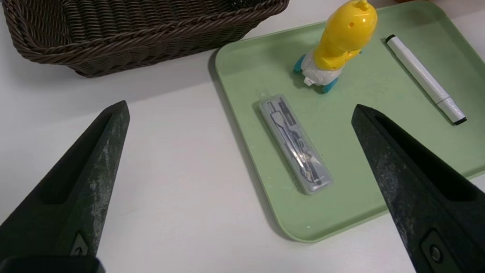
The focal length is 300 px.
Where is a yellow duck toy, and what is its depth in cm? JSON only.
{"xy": [350, 25], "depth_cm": 31.3}
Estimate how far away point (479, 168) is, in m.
0.377
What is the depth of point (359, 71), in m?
0.424
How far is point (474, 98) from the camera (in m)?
0.419
